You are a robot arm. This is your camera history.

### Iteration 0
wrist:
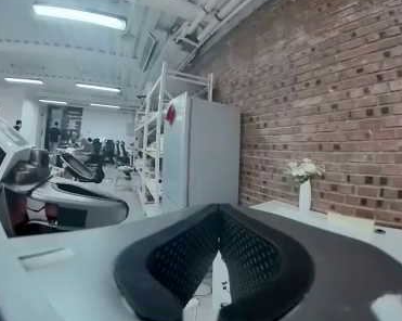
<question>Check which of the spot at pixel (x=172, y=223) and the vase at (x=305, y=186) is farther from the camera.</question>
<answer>The vase at (x=305, y=186)</answer>
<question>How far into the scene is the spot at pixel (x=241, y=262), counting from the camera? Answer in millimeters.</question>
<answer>84 mm</answer>
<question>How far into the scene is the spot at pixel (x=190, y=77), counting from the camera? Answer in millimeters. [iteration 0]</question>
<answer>1765 mm</answer>
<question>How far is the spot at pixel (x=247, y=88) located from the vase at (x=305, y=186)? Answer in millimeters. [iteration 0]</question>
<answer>992 mm</answer>

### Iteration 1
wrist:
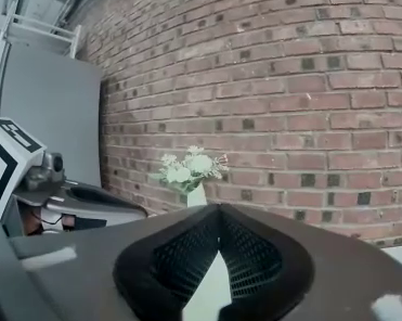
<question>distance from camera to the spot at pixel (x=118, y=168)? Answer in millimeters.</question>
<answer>887 mm</answer>
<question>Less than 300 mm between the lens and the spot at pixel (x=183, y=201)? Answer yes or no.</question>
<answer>No</answer>
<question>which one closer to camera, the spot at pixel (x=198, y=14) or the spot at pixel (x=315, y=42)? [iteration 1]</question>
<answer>The spot at pixel (x=315, y=42)</answer>
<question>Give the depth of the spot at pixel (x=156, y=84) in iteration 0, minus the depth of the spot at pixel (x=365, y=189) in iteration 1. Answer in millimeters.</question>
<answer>1442 mm</answer>
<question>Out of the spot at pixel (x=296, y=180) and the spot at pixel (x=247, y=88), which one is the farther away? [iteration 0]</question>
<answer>The spot at pixel (x=247, y=88)</answer>
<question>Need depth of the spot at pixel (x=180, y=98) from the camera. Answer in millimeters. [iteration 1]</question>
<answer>613 mm</answer>
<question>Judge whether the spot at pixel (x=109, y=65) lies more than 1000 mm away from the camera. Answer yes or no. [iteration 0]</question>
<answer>Yes</answer>
